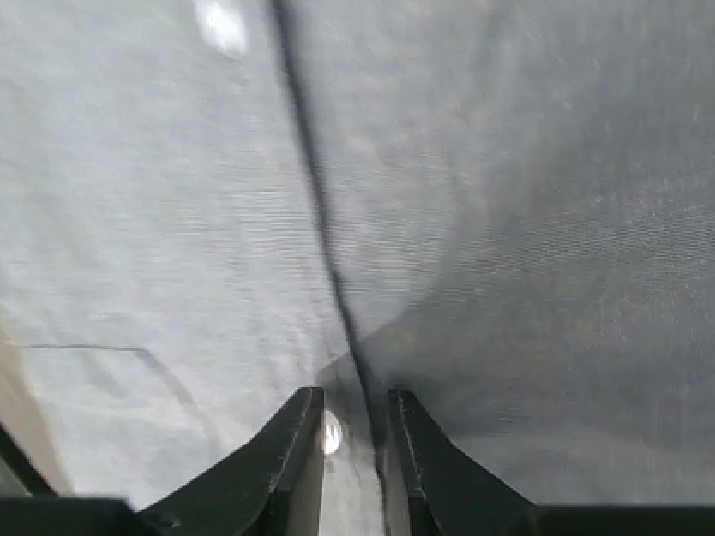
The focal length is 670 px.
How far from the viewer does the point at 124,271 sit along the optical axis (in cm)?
20.9

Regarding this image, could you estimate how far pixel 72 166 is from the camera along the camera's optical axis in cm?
20.3

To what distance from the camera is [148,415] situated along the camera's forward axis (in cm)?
23.2

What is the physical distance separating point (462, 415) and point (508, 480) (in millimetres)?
20

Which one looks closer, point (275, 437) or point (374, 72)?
point (275, 437)

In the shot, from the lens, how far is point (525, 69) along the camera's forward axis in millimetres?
131

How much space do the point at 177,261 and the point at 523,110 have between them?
10.8 centimetres

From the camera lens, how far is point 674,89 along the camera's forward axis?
0.120m

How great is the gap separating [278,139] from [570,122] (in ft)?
0.223

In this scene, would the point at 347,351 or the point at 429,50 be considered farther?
the point at 347,351

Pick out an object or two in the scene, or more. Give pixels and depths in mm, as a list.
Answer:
- button placket (309, 166): 161 mm

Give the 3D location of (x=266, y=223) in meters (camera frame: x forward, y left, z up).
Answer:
(0.174, 0.023, 0.011)

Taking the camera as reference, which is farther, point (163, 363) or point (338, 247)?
point (163, 363)

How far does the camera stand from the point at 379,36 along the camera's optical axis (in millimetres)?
143

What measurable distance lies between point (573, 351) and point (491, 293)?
22 millimetres

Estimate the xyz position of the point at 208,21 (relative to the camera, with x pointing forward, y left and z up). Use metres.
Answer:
(0.160, 0.035, 0.057)

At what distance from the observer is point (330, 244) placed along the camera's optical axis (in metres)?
0.166

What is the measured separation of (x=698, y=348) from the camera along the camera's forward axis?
13.2 cm
